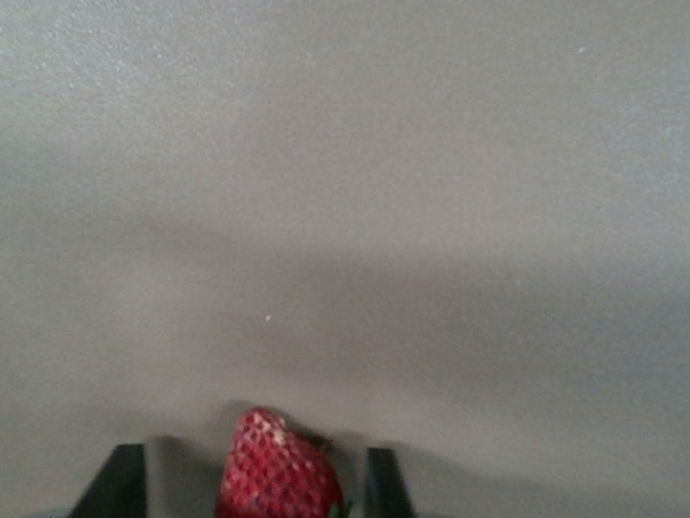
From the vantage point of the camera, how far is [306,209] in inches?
6.04

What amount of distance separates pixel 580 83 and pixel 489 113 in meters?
0.022

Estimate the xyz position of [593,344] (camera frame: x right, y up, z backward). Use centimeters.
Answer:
(6.0, -2.1, -15.9)

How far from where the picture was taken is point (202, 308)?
0.516 feet

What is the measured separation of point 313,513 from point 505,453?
52mm

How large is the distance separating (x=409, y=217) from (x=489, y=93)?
3.4 cm

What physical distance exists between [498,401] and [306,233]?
0.209 feet

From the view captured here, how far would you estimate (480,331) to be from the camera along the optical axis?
158 mm

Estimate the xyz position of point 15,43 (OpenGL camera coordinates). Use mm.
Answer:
(-81, 53, -147)

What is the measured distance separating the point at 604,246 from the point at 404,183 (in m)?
0.050

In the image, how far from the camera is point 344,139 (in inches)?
5.95

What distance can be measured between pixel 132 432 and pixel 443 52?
0.123m

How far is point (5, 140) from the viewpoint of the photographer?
0.494ft

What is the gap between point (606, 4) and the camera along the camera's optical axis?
14.7 centimetres

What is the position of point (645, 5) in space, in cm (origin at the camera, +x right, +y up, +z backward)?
(6.8, 5.8, -14.7)

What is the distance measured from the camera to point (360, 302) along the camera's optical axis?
0.157m

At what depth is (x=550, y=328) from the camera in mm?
158

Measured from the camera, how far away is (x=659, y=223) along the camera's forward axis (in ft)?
0.506
